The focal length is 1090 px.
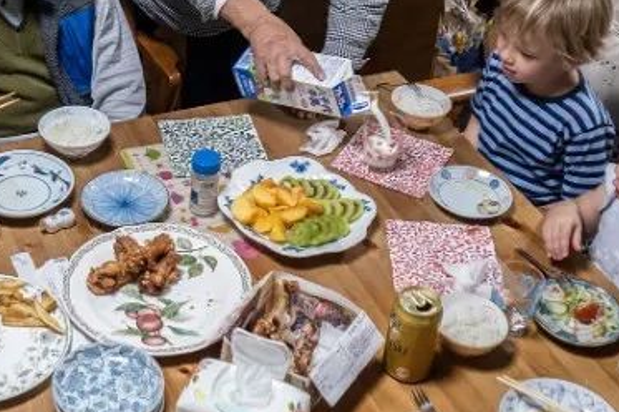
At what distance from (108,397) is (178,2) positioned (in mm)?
1199

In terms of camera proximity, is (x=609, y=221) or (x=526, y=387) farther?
(x=609, y=221)

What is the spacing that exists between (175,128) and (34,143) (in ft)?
0.89

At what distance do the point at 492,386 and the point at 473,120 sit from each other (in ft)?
3.24

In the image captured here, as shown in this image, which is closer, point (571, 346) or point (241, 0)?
point (571, 346)

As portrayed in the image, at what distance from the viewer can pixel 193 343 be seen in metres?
1.62

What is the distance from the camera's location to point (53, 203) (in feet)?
6.03

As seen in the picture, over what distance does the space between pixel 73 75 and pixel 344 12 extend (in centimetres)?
63

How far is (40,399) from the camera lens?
5.00ft

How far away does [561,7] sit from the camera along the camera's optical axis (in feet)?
7.20

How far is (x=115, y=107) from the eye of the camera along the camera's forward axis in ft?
7.39

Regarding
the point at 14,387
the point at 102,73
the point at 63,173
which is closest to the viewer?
the point at 14,387

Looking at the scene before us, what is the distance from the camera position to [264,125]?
213cm

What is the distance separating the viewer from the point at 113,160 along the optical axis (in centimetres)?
198

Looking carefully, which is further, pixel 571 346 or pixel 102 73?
pixel 102 73

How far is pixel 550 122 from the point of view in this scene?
233cm

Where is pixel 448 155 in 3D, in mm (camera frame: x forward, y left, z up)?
(2117, -260, 98)

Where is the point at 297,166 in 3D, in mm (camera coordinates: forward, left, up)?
(1998, 23, 72)

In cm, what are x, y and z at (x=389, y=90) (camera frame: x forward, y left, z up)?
(227, -16, 24)

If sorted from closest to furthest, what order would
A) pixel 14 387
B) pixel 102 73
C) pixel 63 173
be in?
pixel 14 387, pixel 63 173, pixel 102 73

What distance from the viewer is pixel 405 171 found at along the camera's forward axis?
6.76ft

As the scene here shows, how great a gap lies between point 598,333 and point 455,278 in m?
0.22

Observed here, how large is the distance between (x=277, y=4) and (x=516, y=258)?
0.96 m
